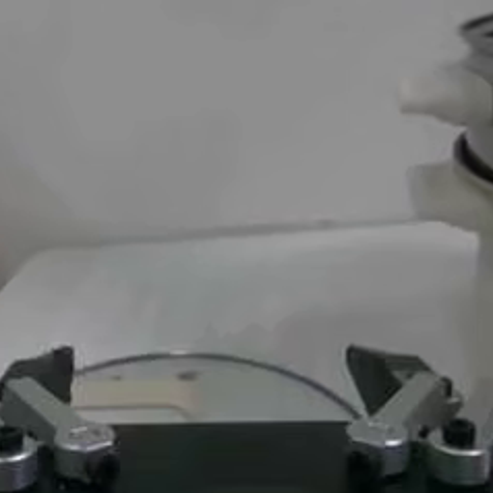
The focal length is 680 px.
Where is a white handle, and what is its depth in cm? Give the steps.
Position in the image: (444, 94)
Edge pixels: (398, 95), (491, 95)
Size in the image = 491 − 398 = 93 px
Actual size ≈ 4.7 cm
Depth = focal length × actual size ÷ size in the image = 680 × 4.7 ÷ 93 = 34.4 cm
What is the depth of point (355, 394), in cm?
43.2
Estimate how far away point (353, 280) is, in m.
0.587
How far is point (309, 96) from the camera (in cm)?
67.1
